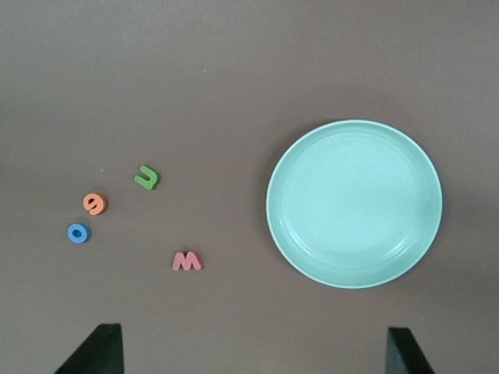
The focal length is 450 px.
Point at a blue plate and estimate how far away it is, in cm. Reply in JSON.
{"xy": [353, 203], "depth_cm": 52.7}
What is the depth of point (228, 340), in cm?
58.3
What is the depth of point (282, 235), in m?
0.528
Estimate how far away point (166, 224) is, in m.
0.553
